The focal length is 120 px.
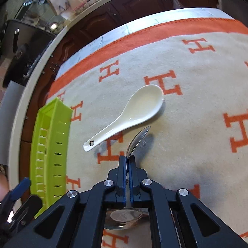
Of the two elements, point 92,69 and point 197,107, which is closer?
point 197,107

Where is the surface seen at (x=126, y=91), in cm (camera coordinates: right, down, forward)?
(0.4, -5.0, 17.3)

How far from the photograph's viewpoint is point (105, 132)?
0.491ft

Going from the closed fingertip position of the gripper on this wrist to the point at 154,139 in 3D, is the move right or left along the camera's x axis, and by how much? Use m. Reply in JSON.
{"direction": "right", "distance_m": 0.032}

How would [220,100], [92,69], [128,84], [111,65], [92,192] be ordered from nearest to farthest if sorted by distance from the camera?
[92,192] → [220,100] → [128,84] → [111,65] → [92,69]

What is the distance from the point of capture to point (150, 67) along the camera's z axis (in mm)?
164

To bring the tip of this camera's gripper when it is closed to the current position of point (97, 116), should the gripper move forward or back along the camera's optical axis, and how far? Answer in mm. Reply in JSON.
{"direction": "forward", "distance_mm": 63}

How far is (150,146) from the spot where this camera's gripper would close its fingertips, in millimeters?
34

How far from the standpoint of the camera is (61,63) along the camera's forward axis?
1.788 ft

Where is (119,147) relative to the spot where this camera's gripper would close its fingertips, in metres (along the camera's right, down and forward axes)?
(-0.009, -0.013, 0.024)

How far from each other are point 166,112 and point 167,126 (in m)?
0.018

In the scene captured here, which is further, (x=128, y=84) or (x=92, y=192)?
(x=128, y=84)

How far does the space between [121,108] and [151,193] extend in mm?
125

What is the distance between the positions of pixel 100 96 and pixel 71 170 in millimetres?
146

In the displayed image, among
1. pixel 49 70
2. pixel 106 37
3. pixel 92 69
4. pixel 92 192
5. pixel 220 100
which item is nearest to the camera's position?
pixel 92 192

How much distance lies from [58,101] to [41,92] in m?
0.354

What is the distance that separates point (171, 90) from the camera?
13.7cm

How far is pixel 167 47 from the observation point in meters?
0.160

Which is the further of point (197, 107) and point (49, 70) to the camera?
point (49, 70)

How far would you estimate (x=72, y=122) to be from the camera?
0.224 m

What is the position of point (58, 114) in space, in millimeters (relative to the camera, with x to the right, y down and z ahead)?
(-125, -20, 199)

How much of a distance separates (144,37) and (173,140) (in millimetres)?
216

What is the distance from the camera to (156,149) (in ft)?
0.416

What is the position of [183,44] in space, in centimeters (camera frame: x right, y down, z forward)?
(9.8, -13.6, 14.6)

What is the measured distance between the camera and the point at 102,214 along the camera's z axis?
0.167ft

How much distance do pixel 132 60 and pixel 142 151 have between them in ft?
0.520

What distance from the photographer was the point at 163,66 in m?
0.153
